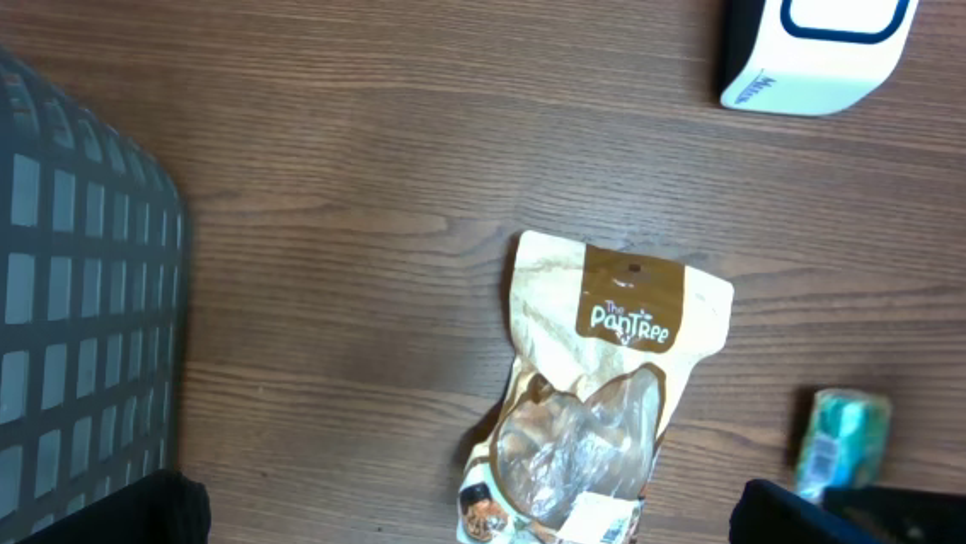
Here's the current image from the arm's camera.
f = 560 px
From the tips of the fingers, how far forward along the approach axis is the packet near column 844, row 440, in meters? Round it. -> Roughly 0.22 m.
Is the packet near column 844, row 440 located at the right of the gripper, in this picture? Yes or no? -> Yes.
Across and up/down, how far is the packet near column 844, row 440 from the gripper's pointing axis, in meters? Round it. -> 0.25 m right, 0.17 m down.
